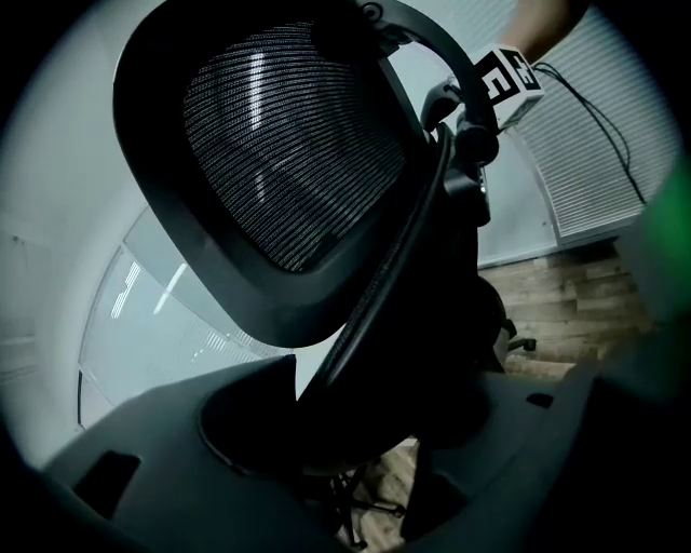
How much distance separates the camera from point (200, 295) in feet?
2.889

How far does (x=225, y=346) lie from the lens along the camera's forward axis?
89.9 cm

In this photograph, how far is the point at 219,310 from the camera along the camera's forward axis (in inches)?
36.33

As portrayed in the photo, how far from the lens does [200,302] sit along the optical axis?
87.4 cm
